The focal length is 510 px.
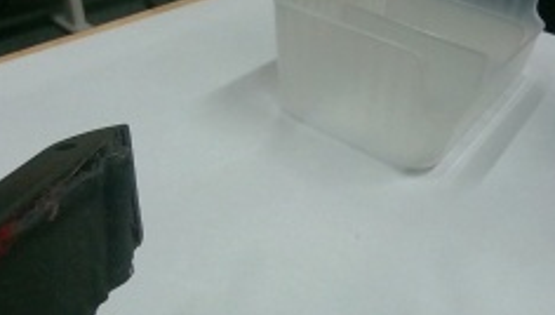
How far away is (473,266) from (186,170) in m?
0.183

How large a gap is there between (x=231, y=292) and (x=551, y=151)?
0.834 feet

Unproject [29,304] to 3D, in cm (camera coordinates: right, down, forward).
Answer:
(-3.0, 1.8, 6.7)

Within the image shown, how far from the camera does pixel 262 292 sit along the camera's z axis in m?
0.261

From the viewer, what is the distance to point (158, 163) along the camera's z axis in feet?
1.114

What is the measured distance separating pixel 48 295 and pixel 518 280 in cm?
25.8

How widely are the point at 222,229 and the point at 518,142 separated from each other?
0.230 m

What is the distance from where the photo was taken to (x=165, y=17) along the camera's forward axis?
516 millimetres

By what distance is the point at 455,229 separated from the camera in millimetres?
296

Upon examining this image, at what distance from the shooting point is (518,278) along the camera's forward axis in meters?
0.267

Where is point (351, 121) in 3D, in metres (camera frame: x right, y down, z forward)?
(0.051, -0.025, 0.341)

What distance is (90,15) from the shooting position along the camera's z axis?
2068 mm

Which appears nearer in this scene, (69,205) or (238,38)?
(69,205)

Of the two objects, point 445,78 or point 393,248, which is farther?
point 445,78

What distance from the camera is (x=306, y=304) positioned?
25.6 cm

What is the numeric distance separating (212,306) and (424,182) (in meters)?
0.157

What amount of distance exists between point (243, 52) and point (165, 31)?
8.3cm

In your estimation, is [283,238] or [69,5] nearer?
[283,238]

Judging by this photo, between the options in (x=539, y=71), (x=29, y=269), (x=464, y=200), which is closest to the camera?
(x=29, y=269)

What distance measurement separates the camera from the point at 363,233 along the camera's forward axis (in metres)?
0.292

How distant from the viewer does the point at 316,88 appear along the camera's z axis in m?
0.344

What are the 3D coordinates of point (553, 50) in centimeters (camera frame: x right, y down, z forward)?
(28.7, -11.1, 49.4)

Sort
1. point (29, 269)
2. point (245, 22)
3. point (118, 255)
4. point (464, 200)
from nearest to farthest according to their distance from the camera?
point (29, 269)
point (118, 255)
point (464, 200)
point (245, 22)
